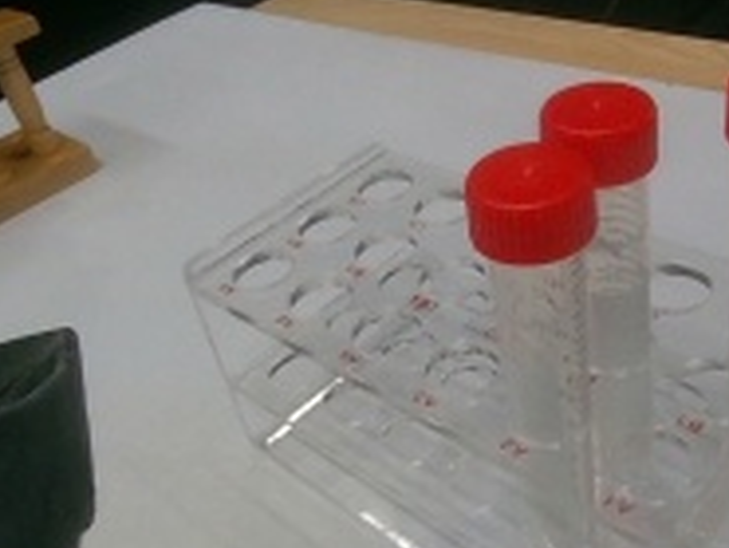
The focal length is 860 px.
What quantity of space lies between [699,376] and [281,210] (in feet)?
0.426

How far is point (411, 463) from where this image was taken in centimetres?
25.6

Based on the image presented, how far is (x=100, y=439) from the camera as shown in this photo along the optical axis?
0.300m

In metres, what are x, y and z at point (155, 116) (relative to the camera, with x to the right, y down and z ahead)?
(-0.123, -0.093, 0.523)

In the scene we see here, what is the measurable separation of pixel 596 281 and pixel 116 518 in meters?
0.177

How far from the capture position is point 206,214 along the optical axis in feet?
1.356

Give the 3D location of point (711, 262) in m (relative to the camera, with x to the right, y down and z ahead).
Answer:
(0.083, -0.003, 0.200)

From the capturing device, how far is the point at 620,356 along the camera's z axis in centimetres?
17.5

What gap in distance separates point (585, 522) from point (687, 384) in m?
0.036

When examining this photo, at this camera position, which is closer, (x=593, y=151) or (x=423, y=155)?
(x=593, y=151)

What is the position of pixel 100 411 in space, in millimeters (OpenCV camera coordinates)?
(-94, 50, 312)

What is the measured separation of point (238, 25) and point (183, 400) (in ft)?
1.270

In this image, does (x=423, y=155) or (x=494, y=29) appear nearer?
(x=423, y=155)

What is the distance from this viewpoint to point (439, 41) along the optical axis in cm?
57.6

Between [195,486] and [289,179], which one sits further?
[289,179]

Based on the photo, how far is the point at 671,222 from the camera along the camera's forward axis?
0.330 m

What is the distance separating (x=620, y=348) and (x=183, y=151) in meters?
0.346

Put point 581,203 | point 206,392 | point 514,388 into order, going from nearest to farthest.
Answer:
point 581,203 → point 514,388 → point 206,392

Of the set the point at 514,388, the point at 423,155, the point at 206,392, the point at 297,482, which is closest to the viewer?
the point at 514,388

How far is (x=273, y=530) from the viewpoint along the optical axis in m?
0.251

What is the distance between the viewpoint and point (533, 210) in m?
0.129

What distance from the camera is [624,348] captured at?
0.174 m

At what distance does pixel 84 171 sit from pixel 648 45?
0.332 metres
